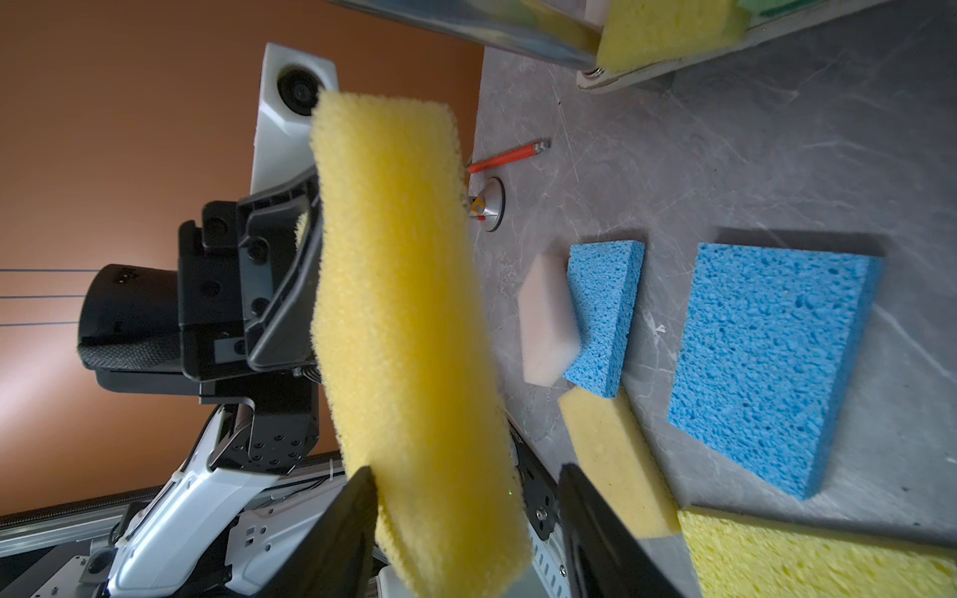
From the camera's point of view, does the pale sponge @ column 616, row 462 need to move closer or farther to get to the blue sponge @ column 779, row 306? closer
For a robot that picked up the pale sponge @ column 616, row 462, which way would it carry it to reach the blue sponge @ column 779, row 306, left or right in the frame? right
Depth check: is the pale sponge @ column 616, row 462 closer to or farther from the camera than the yellow sponge @ column 653, row 32 is? Answer closer or farther. farther
quick one: in the image, would the pale sponge @ column 616, row 462 go down or up to get to the blue sponge @ column 779, row 306? up
When the yellow sponge @ column 653, row 32 is moved to the pale sponge @ column 616, row 462, is the motion up or down in the image? down
Right or left? Which way must the yellow sponge @ column 653, row 32 be moved for it to appear horizontally centred in the photo? left
